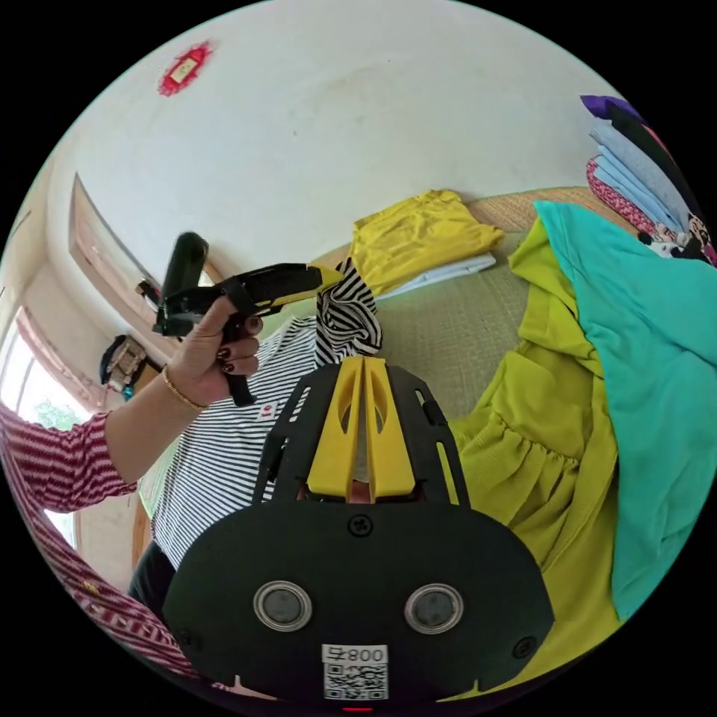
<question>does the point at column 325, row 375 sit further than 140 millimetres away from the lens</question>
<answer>No.</answer>
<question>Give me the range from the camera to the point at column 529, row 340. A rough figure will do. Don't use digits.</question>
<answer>One hundred seventy-three millimetres.</answer>
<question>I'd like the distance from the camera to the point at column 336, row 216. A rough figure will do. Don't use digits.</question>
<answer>Five hundred forty-four millimetres.</answer>
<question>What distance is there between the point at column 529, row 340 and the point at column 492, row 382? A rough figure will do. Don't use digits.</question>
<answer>Sixty-six millimetres.</answer>
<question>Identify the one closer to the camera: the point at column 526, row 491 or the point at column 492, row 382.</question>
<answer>The point at column 526, row 491.</answer>
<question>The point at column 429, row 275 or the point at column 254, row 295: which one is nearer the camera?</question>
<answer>The point at column 254, row 295.</answer>
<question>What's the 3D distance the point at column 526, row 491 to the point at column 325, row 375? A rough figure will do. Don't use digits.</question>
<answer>One hundred fifty-four millimetres.</answer>
